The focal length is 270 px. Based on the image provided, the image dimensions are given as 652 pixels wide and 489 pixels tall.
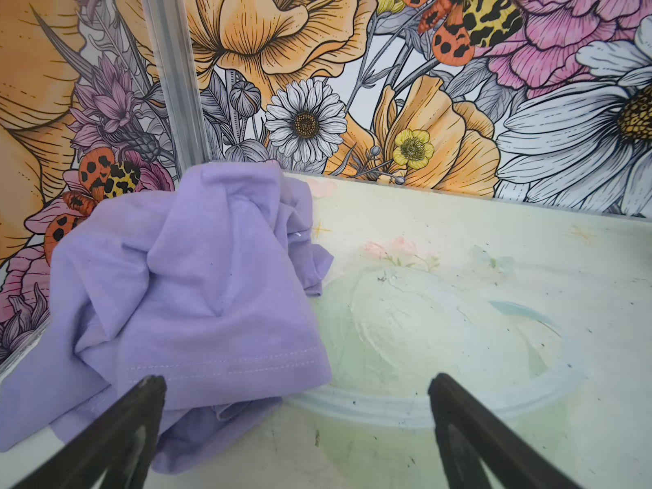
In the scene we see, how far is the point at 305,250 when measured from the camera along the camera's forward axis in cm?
25.5

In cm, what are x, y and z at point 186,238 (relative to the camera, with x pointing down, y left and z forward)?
(-0.3, 8.2, 15.3)

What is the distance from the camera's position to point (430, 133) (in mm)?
416

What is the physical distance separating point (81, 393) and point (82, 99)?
0.269 meters

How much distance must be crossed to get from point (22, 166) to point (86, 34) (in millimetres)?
144

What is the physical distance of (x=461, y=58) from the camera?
0.358 meters

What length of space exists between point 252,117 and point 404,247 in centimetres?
30.4

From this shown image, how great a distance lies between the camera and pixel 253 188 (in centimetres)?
18.3

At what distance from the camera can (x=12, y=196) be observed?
8.27 inches

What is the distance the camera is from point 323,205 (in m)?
0.371

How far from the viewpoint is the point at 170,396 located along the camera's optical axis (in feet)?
0.471

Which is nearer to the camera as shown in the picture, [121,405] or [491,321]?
[121,405]

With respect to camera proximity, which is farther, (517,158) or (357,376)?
(517,158)

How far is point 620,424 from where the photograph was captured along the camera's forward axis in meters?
0.215

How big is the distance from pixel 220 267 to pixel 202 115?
14.74 inches

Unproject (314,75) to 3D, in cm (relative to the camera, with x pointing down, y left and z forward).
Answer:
(-22.6, 1.9, 38.5)

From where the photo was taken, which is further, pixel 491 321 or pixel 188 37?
pixel 188 37

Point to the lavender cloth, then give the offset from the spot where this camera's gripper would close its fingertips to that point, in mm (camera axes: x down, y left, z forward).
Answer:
(191, 296), offset (-19, 70, 64)
